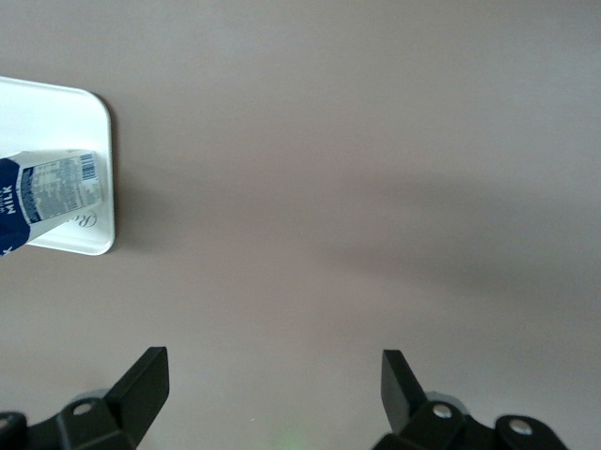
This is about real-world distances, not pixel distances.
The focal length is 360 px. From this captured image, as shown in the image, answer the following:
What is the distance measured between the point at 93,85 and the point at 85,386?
1.608ft

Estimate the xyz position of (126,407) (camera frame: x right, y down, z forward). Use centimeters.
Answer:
(-5.6, 5.8, 11.5)

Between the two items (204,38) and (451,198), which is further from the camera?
(451,198)

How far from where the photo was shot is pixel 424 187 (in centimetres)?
44.1

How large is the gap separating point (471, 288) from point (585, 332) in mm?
171

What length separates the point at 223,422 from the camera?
24.05 inches

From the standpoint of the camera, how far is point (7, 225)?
0.354 meters

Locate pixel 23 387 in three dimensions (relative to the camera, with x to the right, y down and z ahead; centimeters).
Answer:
(-48.5, 28.0, 62.5)

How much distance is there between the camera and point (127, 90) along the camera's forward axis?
43.3 centimetres

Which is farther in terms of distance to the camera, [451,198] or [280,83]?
[451,198]

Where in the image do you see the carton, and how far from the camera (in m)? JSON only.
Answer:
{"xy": [47, 191], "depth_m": 0.394}

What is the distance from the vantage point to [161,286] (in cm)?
52.5

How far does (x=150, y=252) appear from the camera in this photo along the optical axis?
50.7 cm

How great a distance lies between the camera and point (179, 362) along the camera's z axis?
0.572m

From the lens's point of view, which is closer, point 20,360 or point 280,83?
point 280,83

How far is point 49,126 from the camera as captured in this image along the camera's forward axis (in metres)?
0.453

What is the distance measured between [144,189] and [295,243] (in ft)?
0.691

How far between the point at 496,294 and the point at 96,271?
0.562 metres
